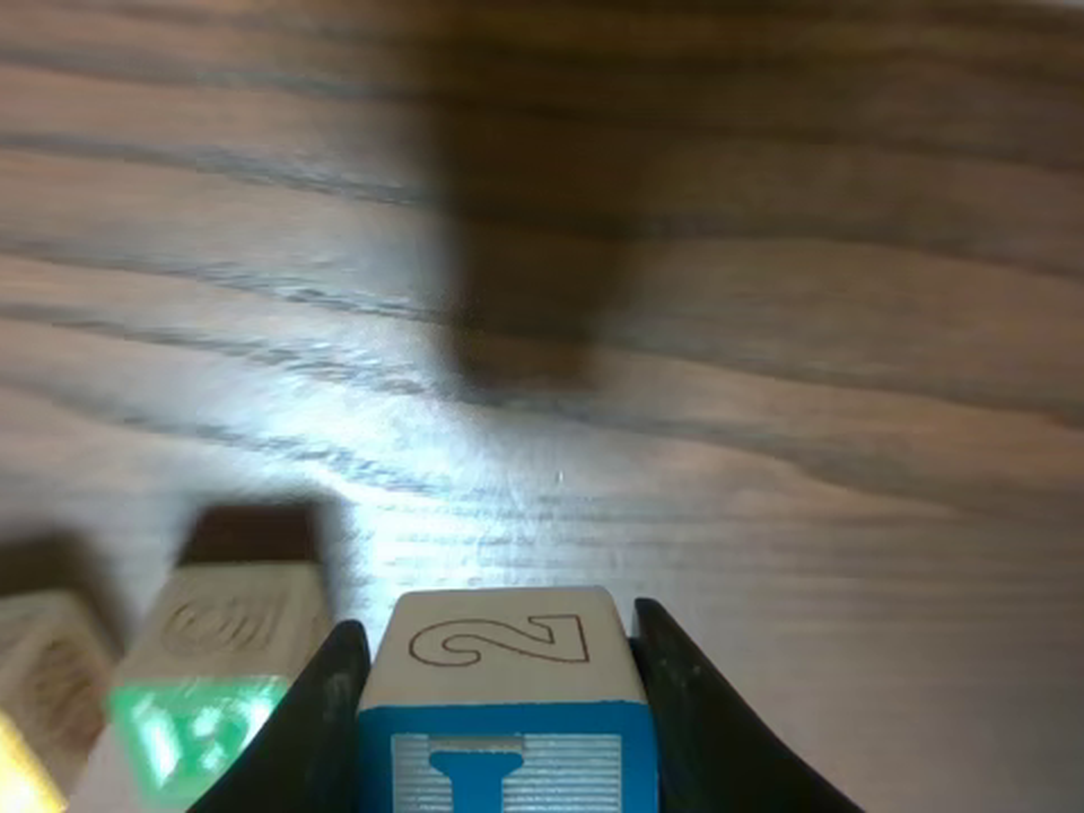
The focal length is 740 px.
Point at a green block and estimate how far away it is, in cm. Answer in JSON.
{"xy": [186, 723], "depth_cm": 12.1}
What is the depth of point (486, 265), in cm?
11.9
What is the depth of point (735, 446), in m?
0.135
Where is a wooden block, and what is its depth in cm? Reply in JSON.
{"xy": [502, 703], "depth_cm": 7.0}
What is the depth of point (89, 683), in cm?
14.6
